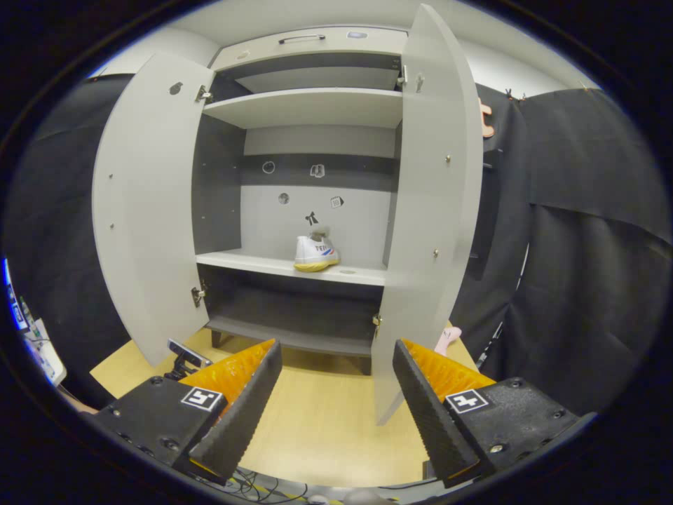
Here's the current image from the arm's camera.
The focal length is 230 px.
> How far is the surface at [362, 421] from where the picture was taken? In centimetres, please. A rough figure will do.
37 cm
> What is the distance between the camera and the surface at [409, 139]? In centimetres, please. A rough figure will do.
32 cm
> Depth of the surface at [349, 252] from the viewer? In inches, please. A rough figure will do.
29 in
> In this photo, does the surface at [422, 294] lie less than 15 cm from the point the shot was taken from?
No
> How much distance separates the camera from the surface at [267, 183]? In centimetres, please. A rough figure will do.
69 cm
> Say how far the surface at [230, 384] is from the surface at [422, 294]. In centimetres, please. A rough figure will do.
21 cm
